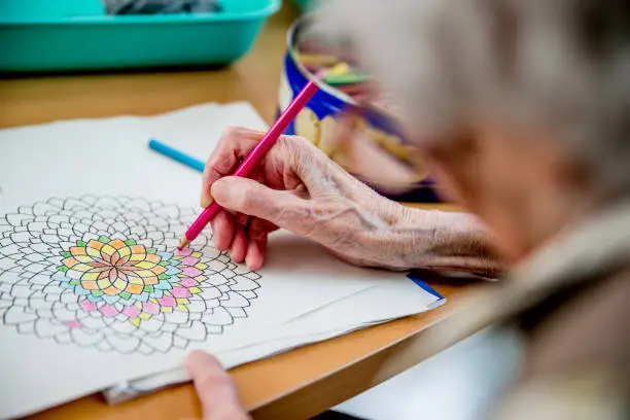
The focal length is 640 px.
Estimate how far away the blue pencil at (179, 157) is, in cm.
74.2
